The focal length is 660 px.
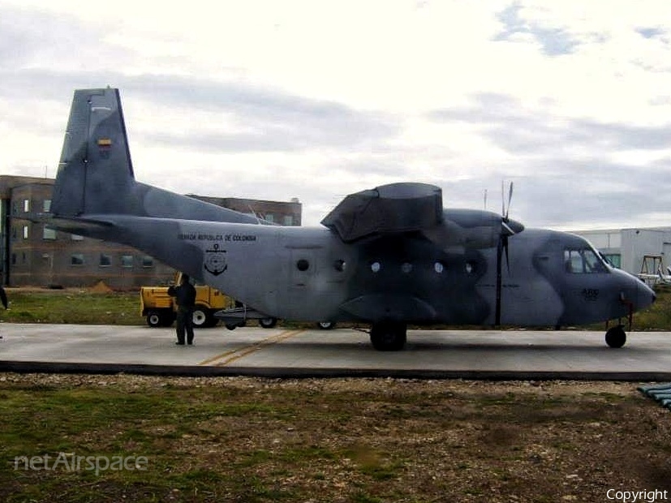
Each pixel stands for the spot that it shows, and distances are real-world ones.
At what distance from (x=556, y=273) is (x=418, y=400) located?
7897 millimetres

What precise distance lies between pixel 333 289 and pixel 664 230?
69182 millimetres

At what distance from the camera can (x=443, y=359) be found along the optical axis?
586 inches

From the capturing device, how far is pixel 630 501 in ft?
19.7

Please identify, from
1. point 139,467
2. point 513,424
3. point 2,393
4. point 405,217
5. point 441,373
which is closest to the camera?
point 139,467

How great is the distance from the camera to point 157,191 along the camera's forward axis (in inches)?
724

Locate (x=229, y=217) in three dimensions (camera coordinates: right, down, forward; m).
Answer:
(-3.08, -0.97, 19.19)

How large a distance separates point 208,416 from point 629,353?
37.0 feet

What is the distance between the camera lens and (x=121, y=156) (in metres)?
18.3

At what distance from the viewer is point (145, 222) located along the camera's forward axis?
1769 centimetres

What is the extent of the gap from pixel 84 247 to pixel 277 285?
175 ft

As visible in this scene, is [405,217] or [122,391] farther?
[405,217]

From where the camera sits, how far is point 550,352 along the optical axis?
53.9ft

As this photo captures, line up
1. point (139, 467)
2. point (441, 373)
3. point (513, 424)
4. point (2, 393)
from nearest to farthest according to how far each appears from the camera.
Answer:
point (139, 467)
point (513, 424)
point (2, 393)
point (441, 373)

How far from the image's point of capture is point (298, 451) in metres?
7.63

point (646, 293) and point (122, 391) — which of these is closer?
point (122, 391)

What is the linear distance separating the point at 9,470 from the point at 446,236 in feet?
38.9

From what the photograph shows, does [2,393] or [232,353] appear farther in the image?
[232,353]

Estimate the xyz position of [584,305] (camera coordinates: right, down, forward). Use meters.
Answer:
(6.39, 1.38, 17.00)

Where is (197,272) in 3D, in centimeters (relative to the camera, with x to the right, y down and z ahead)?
(-366, 55, 1758)

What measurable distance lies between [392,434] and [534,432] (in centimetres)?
183

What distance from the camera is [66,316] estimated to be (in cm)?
2771

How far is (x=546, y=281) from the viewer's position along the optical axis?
17.0 meters
